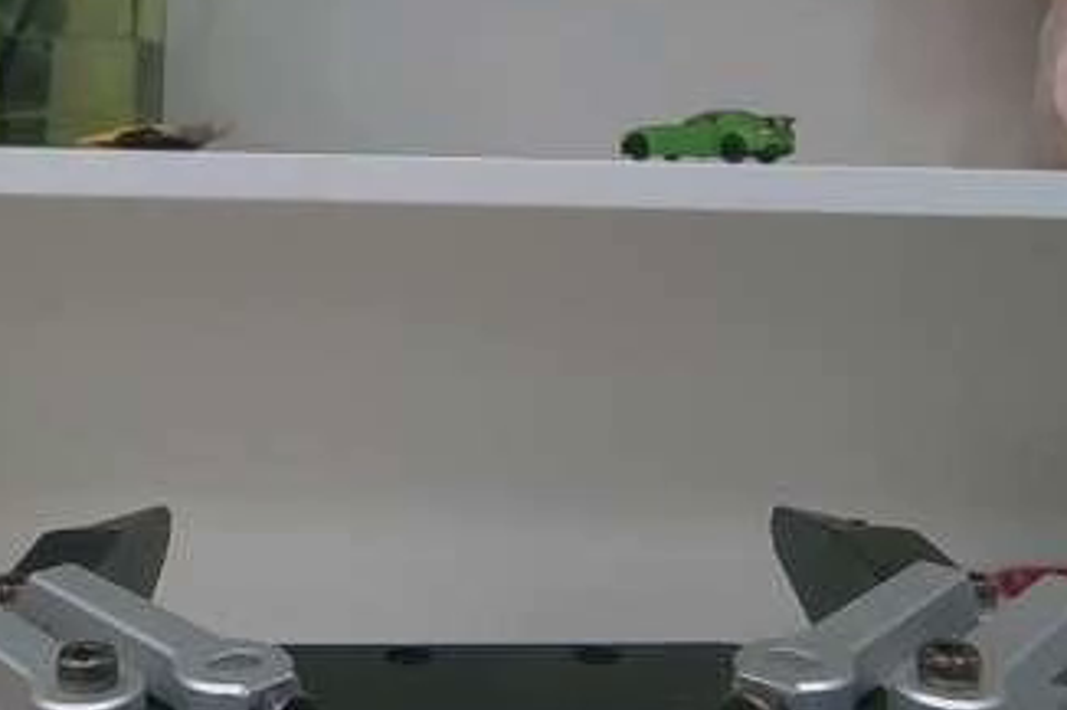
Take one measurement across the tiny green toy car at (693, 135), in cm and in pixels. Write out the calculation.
Actual size ≈ 7.7 cm
Edge pixels: (626, 135), (793, 135)
Size in pixels = 793 - 626 = 167 px
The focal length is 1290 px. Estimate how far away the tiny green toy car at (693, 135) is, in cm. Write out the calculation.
Depth = focal length × actual size / size in pixels = 1290 × 7.7 / 167 = 59.5 cm
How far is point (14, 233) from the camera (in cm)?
74.8
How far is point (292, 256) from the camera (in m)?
0.75
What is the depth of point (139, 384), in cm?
75.2
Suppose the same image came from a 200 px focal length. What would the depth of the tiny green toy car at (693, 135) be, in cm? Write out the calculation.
Depth = focal length × actual size / size in pixels = 200 × 7.7 / 167 = 9.2 cm
